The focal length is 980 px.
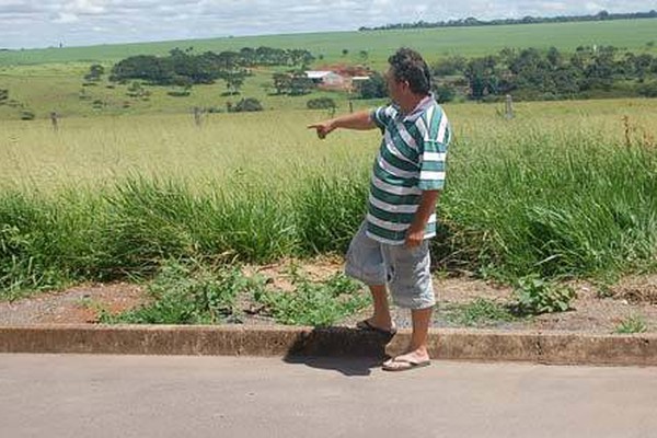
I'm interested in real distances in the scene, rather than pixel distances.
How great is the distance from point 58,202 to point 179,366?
3267mm

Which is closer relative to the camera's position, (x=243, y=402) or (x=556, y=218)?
(x=243, y=402)

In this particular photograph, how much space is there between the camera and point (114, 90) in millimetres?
43469

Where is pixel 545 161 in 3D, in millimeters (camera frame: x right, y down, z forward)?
(1901, -503, 8602)

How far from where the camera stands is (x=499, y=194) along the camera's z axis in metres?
8.02

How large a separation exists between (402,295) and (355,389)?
0.57 m

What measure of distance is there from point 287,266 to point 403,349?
241 cm

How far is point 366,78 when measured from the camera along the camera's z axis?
11469 mm

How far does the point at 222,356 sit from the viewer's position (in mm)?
5828

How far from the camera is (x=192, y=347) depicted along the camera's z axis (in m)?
5.88

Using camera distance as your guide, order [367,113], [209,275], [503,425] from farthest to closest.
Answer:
[209,275] > [367,113] > [503,425]

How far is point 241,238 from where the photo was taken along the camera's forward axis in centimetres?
805

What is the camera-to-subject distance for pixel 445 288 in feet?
23.7

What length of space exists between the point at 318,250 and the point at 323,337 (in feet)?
8.24

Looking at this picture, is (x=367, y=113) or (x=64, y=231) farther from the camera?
(x=64, y=231)

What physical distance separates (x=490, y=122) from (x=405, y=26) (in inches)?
2706

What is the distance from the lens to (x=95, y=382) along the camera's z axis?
5449 millimetres

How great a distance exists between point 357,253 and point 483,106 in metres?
15.5

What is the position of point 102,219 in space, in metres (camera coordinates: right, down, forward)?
(-1.88, 0.00, 8.18)

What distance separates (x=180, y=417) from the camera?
15.9ft

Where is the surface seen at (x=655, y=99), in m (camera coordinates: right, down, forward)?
(7.94, -2.91, 23.89)

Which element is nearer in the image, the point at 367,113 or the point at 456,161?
the point at 367,113

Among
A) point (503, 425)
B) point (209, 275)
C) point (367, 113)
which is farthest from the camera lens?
point (209, 275)
